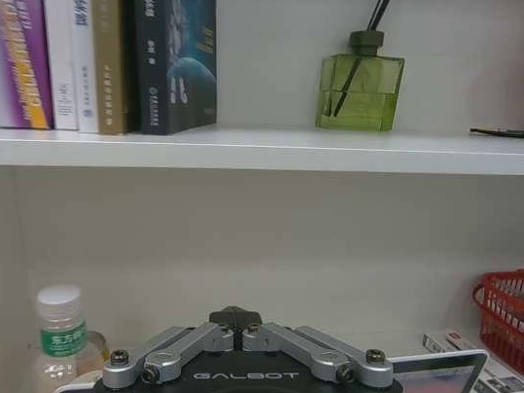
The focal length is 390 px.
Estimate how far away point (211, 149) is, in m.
0.27
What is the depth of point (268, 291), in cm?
58.6
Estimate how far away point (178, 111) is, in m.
0.33
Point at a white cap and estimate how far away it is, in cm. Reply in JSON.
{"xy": [58, 302], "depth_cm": 32.4}
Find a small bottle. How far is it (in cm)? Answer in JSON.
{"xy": [361, 83], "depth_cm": 45.9}
